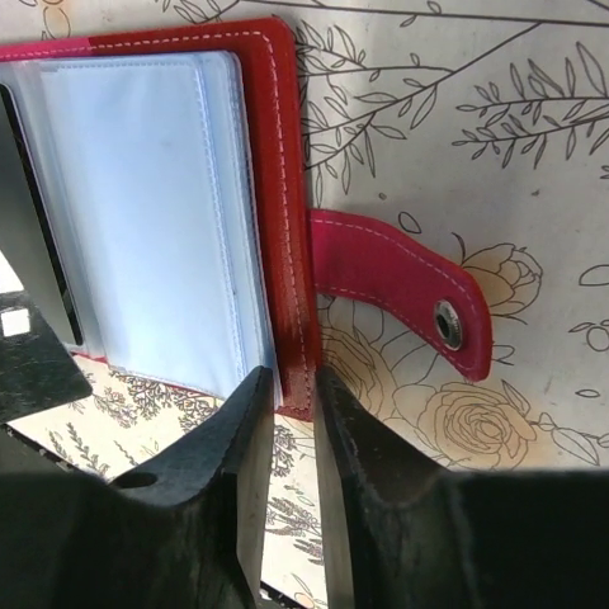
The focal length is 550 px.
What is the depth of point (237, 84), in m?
0.118
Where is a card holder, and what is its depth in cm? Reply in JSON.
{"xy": [131, 119], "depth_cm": 13.7}
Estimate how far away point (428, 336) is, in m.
0.126
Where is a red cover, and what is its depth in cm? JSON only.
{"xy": [258, 38], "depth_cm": 11.5}
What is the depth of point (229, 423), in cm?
10.0
